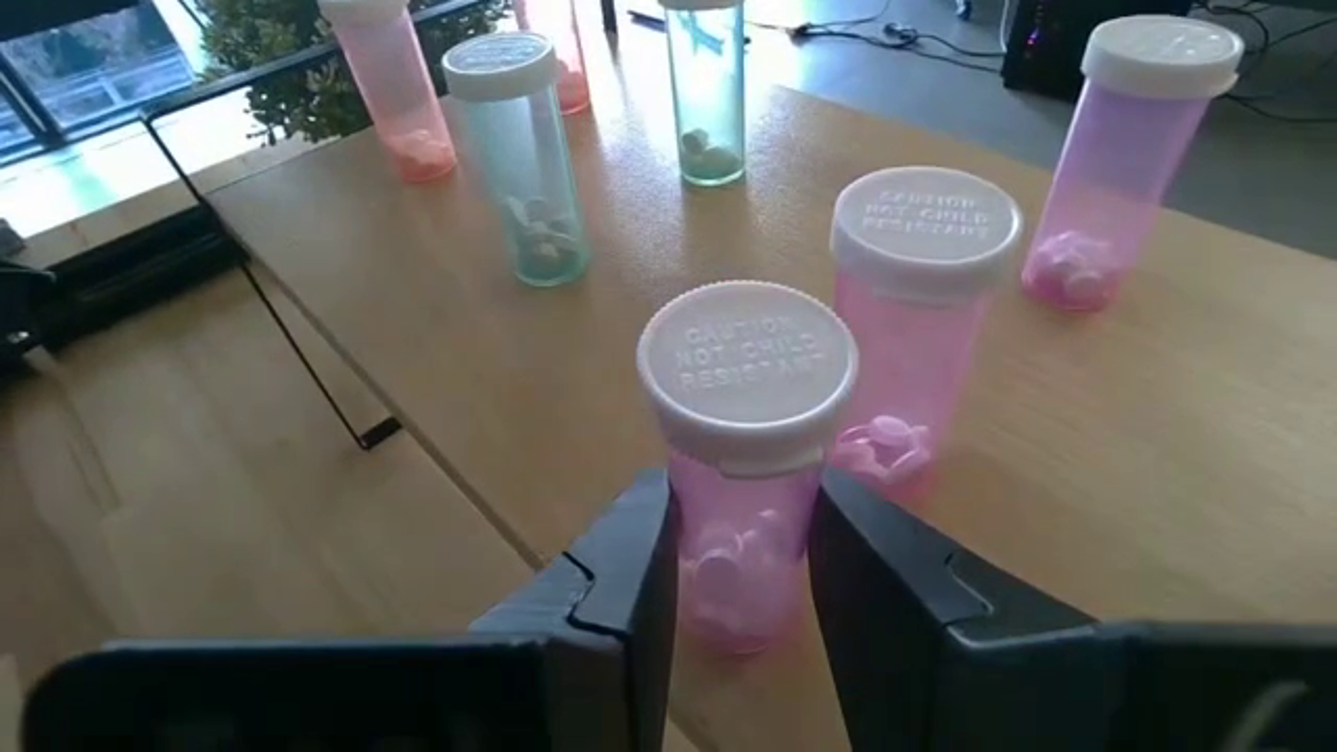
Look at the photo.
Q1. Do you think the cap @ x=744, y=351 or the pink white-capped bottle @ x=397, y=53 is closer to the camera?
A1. The cap.

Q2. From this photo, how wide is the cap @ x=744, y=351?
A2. Around 0.025 m.

